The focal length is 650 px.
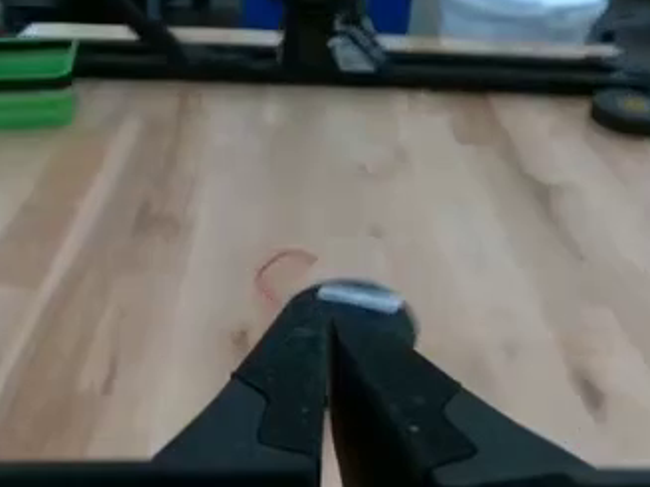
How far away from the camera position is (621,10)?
138.51 inches

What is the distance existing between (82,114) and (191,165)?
0.480ft

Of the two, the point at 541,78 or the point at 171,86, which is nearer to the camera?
the point at 171,86

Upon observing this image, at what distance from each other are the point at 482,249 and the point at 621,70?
38.8 centimetres

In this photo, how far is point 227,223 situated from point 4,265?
0.152 m

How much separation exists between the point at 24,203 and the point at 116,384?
0.199m

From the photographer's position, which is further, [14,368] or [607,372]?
[607,372]

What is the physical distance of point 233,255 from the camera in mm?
429

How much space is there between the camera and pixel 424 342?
1.241ft

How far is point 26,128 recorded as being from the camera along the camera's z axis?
553 millimetres

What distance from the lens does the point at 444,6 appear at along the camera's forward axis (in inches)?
69.76

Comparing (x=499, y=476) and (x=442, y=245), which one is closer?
(x=499, y=476)

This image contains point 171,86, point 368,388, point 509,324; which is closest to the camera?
point 368,388

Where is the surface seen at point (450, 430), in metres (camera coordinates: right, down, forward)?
(0.012, 0.019, 0.067)

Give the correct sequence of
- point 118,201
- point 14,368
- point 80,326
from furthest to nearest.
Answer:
point 118,201 > point 80,326 > point 14,368

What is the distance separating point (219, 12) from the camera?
2.977 meters

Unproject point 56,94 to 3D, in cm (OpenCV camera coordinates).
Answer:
(-23.7, -13.1, 54.2)

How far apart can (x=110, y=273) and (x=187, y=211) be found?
0.280 ft

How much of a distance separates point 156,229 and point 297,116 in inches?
8.71

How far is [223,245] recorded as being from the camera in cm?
43.8

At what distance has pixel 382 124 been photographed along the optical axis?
61.5cm

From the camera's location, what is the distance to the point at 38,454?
0.958ft

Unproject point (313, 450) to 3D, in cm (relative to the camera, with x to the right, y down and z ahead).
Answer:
(-0.1, 1.9, 6.2)
